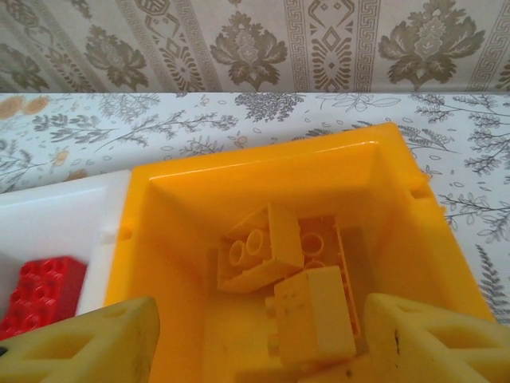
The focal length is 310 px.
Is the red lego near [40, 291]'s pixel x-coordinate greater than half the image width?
no

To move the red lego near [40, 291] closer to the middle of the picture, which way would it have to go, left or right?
right

